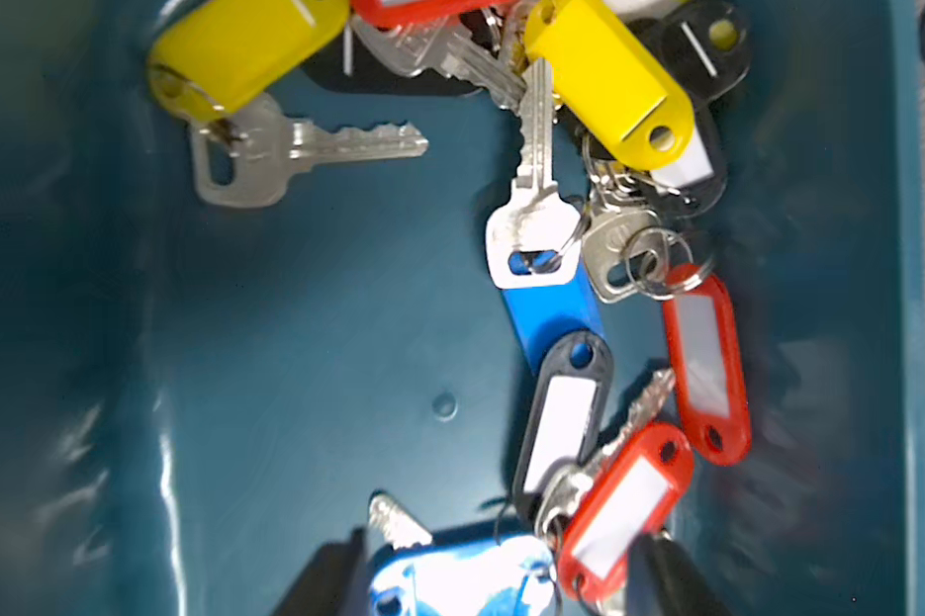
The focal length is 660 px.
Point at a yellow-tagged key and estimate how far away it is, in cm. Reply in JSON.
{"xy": [623, 95], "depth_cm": 15.8}
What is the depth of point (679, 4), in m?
0.157
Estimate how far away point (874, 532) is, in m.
0.133
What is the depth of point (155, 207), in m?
0.146
